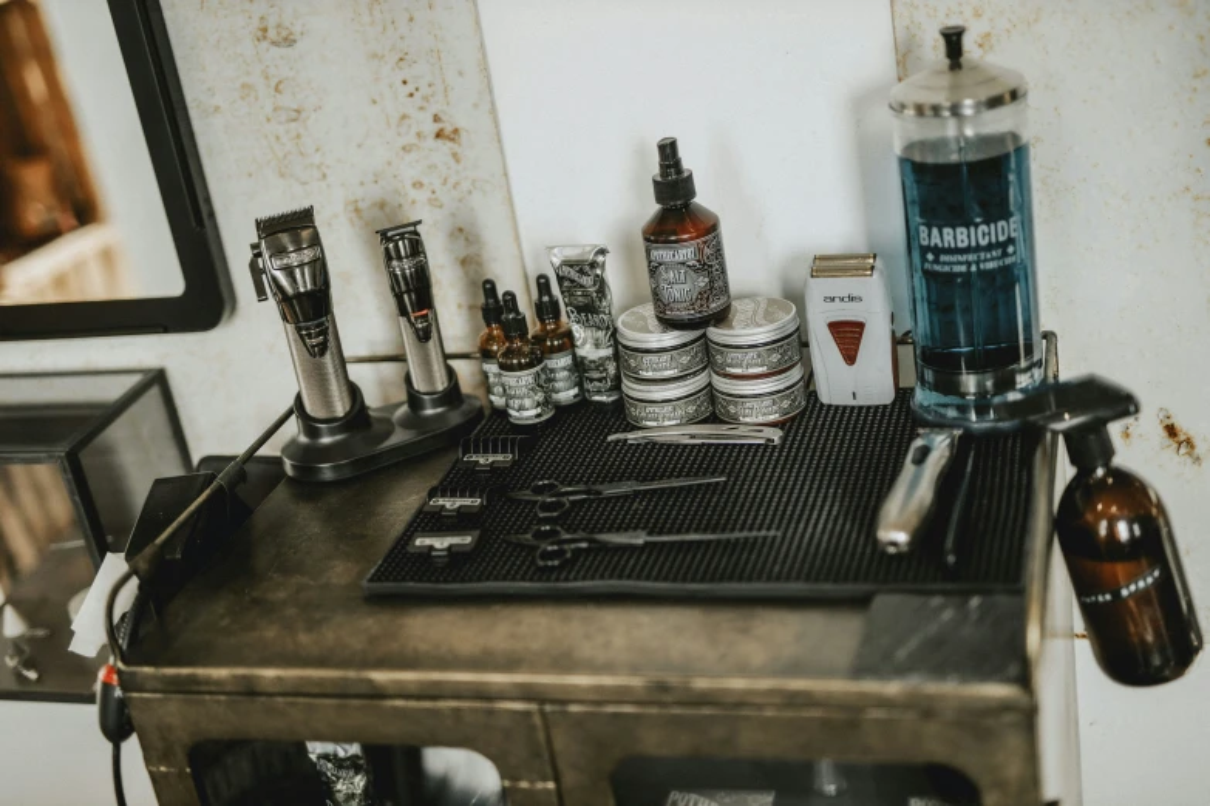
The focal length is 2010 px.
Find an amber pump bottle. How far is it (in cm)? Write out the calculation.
Location: (1116, 541)
Edges: (1073, 380), (1159, 683)
Size in the image = √((1159 - 1073)² + (683 - 380)²) = 315 px
Actual size ≈ 20.5 cm
Distance = focal length · actual size / size in the image = 2010 · 20.5 / 315 = 130.8 cm
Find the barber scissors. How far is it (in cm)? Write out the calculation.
Location: (577, 542)
Edges: (506, 539), (778, 533)
Size in the image = √((778 - 506)² + (539 - 533)²) = 272 px
Actual size ≈ 18.3 cm
Distance = focal length · actual size / size in the image = 2010 · 18.3 / 272 = 135.2 cm
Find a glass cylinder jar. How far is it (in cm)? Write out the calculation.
Location: (968, 233)
Edges: (958, 27), (977, 425)
Size in the image = √((977 - 958)² + (425 - 27)²) = 398 px
Actual size ≈ 27.0 cm
Distance = focal length · actual size / size in the image = 2010 · 27.0 / 398 = 136.4 cm
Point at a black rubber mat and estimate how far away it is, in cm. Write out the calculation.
Location: (754, 497)
Edges: (402, 535), (1028, 502)
Size in the image = √((1028 - 402)² + (535 - 502)²) = 627 px
Actual size ≈ 42.3 cm
Distance = focal length · actual size / size in the image = 2010 · 42.3 / 627 = 135.6 cm
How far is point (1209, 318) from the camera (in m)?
1.47
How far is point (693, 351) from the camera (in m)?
1.48
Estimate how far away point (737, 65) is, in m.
1.48
